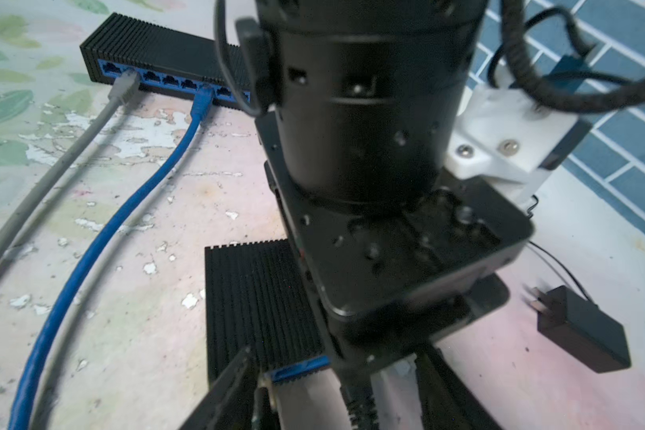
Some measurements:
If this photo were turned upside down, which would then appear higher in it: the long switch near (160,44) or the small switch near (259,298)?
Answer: the small switch
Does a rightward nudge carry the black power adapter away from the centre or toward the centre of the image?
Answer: away from the centre
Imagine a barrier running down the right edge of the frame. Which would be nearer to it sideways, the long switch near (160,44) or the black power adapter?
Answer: the black power adapter
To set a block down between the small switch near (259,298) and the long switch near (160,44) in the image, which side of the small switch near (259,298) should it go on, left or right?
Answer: left
